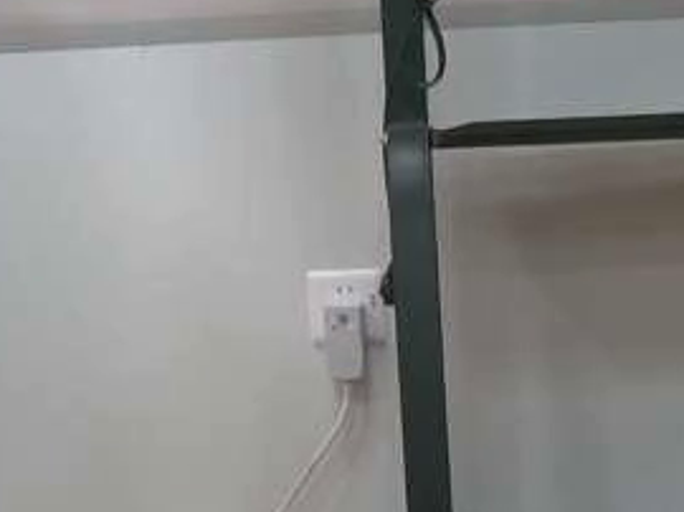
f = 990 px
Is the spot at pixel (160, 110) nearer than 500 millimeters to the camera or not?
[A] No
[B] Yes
[A] No
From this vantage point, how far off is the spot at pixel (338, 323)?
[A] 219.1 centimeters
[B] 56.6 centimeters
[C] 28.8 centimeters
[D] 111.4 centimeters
[D] 111.4 centimeters
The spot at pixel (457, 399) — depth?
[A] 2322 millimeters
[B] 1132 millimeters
[B] 1132 millimeters
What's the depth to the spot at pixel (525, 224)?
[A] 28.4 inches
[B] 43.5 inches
[B] 43.5 inches
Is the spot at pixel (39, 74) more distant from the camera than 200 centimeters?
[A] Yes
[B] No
[B] No
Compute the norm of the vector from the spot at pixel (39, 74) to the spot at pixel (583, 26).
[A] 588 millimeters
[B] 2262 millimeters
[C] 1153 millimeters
[A] 588 millimeters
